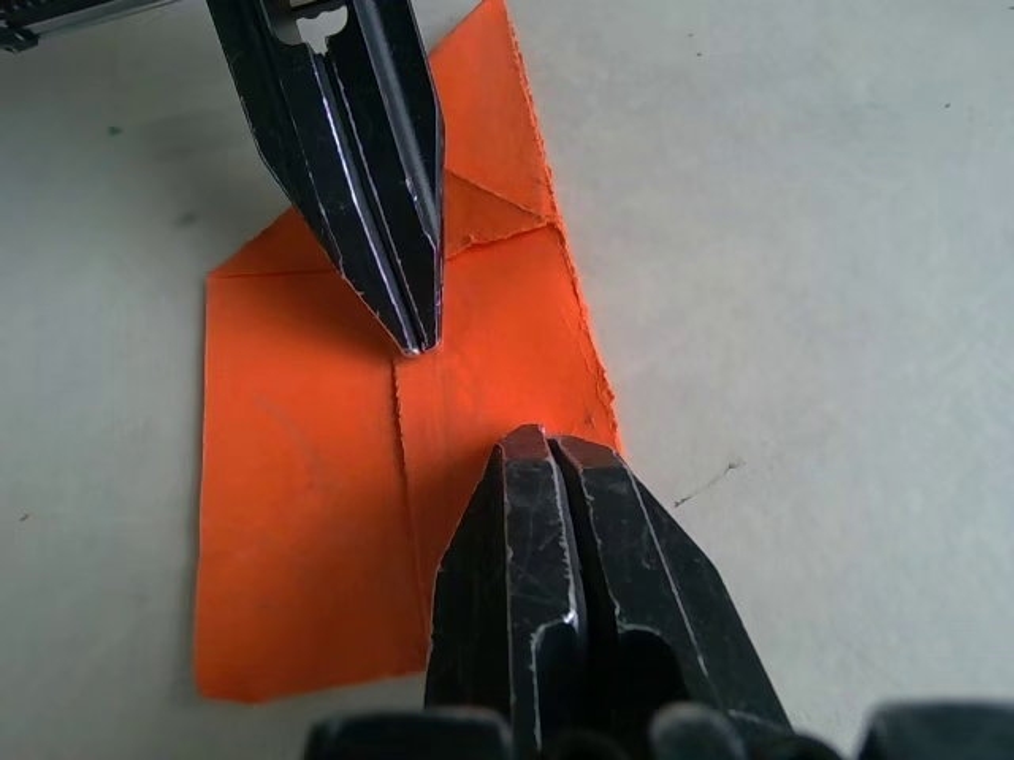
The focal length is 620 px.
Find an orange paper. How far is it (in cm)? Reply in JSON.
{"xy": [346, 450], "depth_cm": 10.7}
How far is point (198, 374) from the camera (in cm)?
11.6
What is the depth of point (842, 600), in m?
0.09
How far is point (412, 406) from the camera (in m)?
0.11
